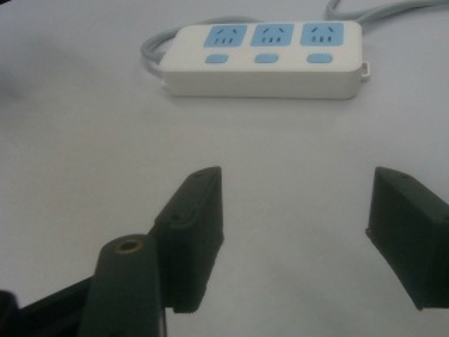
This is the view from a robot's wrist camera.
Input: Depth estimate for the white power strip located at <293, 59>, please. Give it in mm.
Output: It's about 239 millimeters away.
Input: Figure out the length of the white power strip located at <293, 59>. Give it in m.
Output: That's around 0.165 meters.
